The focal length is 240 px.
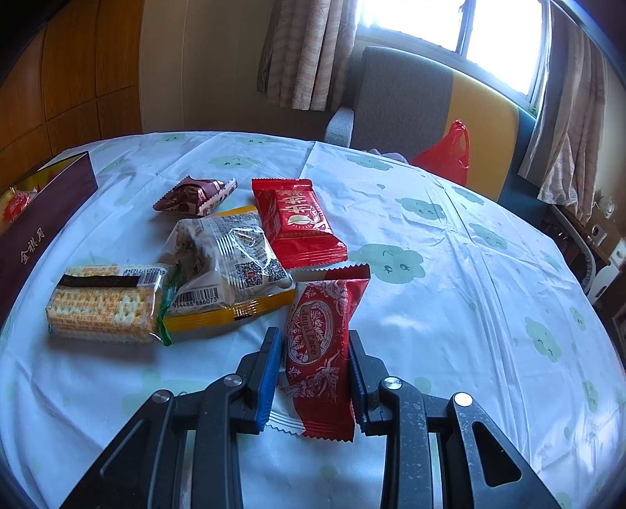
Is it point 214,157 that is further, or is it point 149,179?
point 214,157

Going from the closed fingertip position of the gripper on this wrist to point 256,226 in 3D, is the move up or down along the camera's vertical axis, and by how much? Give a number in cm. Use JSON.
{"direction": "up", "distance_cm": 6.5}

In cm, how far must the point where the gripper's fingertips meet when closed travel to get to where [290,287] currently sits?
3.2

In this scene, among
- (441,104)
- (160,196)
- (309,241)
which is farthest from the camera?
(441,104)

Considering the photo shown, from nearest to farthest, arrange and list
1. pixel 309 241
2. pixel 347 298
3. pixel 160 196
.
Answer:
pixel 347 298
pixel 309 241
pixel 160 196

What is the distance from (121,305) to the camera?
0.330ft

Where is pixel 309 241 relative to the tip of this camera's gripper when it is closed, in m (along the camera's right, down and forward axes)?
(-0.002, -0.059, 0.041)

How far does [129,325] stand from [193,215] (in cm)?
12.3

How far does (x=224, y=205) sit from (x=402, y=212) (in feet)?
0.597

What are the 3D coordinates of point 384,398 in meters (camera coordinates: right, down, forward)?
(0.025, 0.043, 0.072)

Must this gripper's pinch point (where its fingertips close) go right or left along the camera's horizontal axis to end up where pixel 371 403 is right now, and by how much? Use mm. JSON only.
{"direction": "right", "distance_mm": 19}

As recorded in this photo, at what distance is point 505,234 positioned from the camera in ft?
0.881

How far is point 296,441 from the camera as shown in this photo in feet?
0.290

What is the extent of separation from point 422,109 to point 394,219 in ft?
2.840

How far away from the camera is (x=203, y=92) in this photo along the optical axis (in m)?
1.024

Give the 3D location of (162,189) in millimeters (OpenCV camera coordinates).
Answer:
(-161, -91, 213)

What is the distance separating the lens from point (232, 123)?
1.162 metres

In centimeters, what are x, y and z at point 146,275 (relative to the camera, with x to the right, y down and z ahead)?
(-9.7, 0.1, 11.8)

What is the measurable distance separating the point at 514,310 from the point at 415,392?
7.30 inches

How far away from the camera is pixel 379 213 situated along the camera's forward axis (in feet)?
0.756

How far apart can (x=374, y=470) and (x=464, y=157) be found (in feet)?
2.283

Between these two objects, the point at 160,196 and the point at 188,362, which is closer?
the point at 188,362

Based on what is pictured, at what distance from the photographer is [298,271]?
6.30 inches

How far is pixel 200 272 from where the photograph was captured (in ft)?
0.413

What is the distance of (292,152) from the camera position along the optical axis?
31.2 centimetres

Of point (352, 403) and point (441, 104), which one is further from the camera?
point (441, 104)

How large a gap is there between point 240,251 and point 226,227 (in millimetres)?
22
